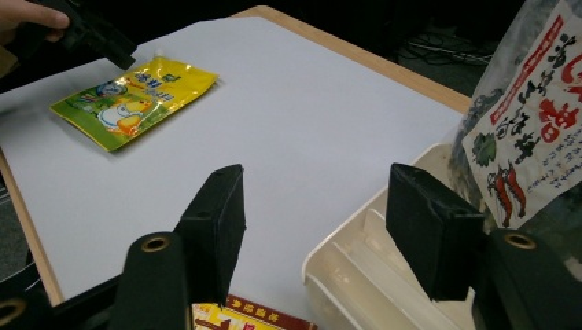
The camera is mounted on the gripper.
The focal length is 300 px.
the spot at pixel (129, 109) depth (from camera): 0.416 m
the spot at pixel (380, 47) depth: 1.657 m
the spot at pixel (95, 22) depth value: 0.435 m
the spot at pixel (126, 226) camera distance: 0.320 m
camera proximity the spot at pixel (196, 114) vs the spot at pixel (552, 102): the spot at pixel (552, 102)
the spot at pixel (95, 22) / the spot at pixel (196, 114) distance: 0.202 m
